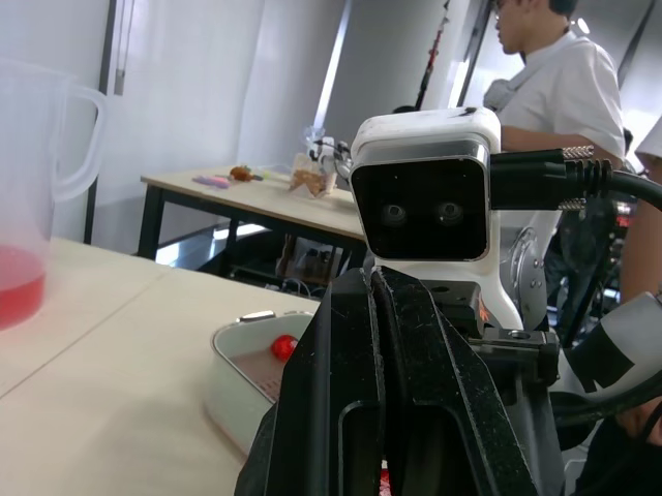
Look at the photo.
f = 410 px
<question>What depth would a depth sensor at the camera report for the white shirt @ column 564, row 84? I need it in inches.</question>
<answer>Somewhere near 36.5 inches.</answer>
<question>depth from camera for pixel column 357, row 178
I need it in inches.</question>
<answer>Approximately 5.0 inches.</answer>
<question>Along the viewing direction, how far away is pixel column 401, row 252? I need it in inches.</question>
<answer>The camera is 5.6 inches from pixel column 401, row 252.</answer>
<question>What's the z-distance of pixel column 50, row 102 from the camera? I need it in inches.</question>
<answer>Close to 15.4 inches.</answer>
